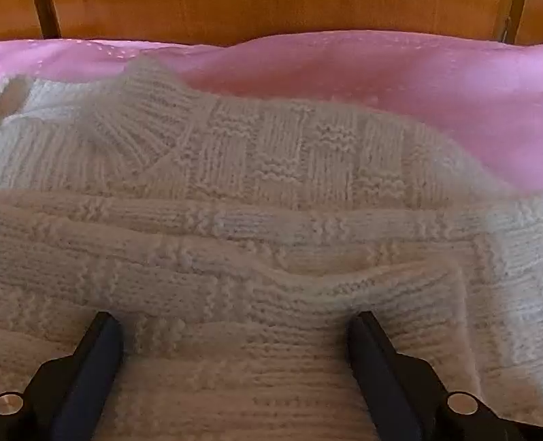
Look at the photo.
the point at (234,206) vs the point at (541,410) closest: the point at (541,410)
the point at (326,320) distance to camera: 10.9cm
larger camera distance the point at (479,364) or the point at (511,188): the point at (511,188)
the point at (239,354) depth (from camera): 10.4cm
